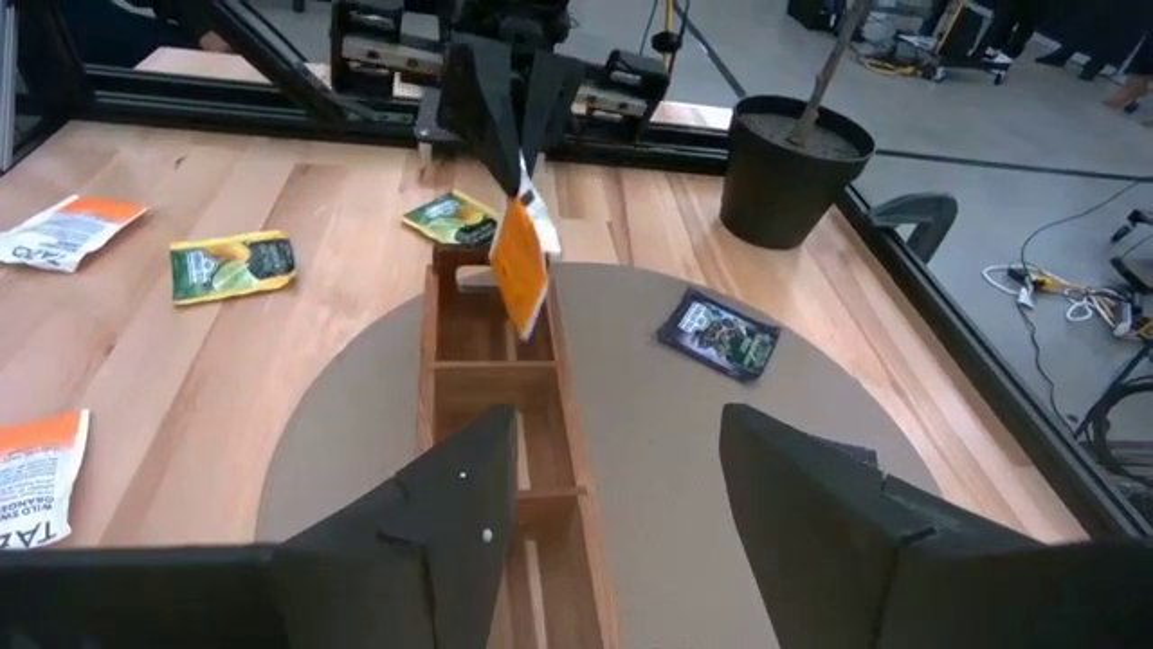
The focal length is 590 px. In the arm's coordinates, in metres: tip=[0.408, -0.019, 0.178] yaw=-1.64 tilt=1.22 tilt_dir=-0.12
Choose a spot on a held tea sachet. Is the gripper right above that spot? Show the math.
Held tea sachet: at (521, 264)
Going straight down, the gripper lands: below the image
Offset right in the image ≈ -0.024 m
Offset up in the image ≈ 0.164 m
Image right, in the arm's axes = (cos(yaw), sin(yaw)) = (cos(-1.64), sin(-1.64)) = (-0.069, -0.998)
Image up, in the arm's axes = (-sin(yaw), cos(yaw)) = (0.998, -0.069)
Move = offset right * image right + offset up * image up = -0.024 * (-0.069, -0.998) + 0.164 * (0.998, -0.069) = (0.165, 0.013) m
Target = tip + move = (0.408, -0.019) + (0.165, 0.013) = (0.573, -0.006) m
Length of the move = sqrt(0.165^2 + 0.013^2) = 0.166 m
Lined up (within 0.02 m)? 0.166 >= 0.02, so no
